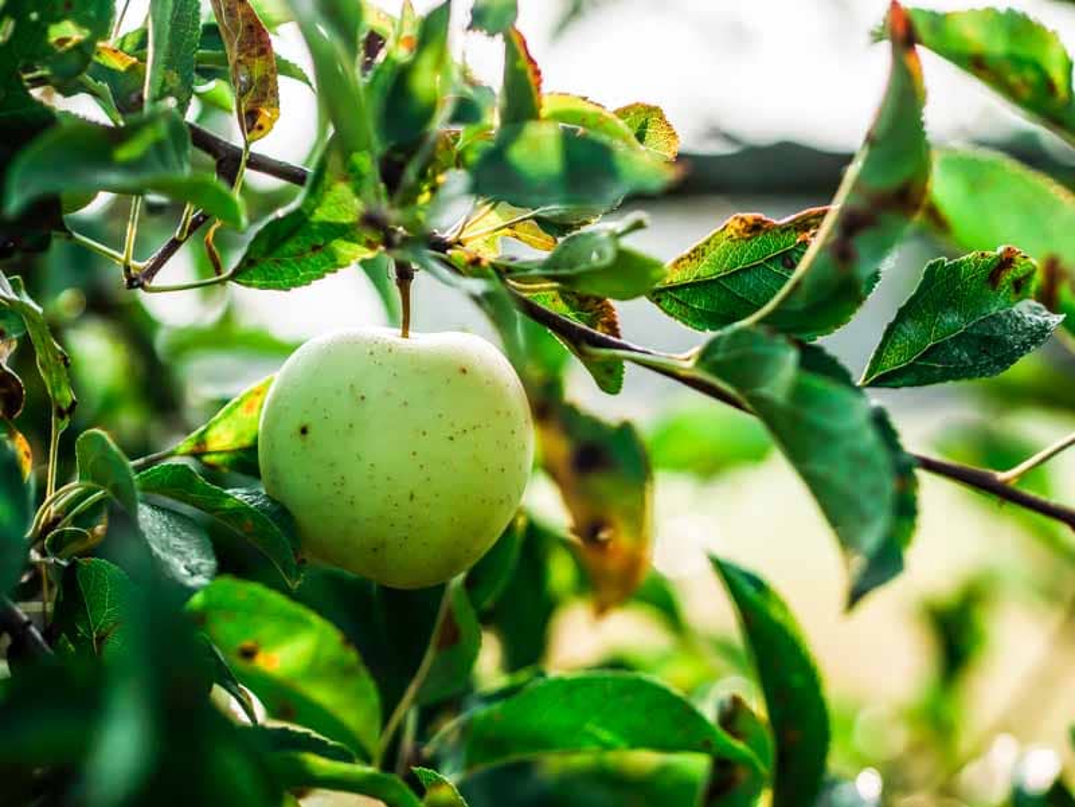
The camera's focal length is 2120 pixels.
Question: Depth of the leaf stem at 417,676 from the viewer, in centimeters?
Answer: approx. 56.9 cm

Question: Give your best guess for how wide the green apple is. I need it in centimeters.
Answer: approx. 5.8 cm

Question: Tell me: the yellowing leaf at 601,496 or the green apple, which is nearer the camera?
Answer: the green apple

Question: Give an estimate of the distance between the sunlit leaf at 590,723 and the green apple at 398,451. I need it in centimeters.
Answer: approx. 11.5 cm

